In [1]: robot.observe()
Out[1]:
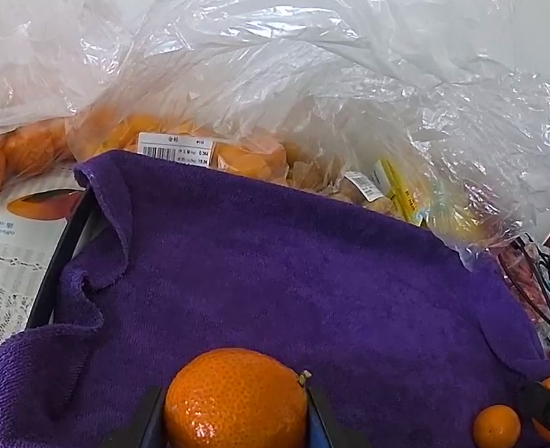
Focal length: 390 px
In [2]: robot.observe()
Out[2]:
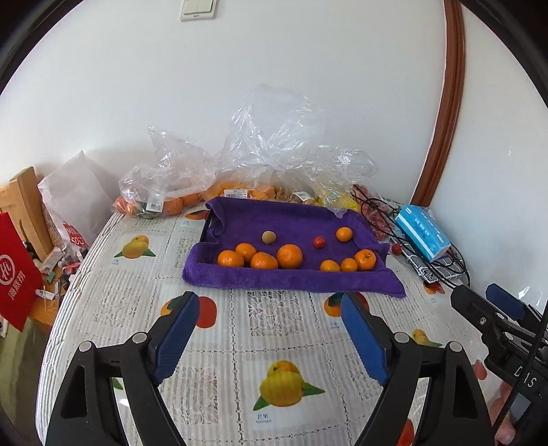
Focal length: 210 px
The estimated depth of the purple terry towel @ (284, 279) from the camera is 12.2 inches.
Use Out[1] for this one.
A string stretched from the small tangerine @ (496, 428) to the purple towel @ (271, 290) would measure 6.5 inches.
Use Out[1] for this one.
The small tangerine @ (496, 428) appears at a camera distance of 7.1 inches.
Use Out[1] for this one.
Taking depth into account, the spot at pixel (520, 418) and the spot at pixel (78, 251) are 12.3 inches apart.
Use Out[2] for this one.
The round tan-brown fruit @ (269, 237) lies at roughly 15.5 inches from the camera.
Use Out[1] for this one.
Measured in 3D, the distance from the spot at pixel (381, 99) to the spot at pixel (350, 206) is 3.4 inches.
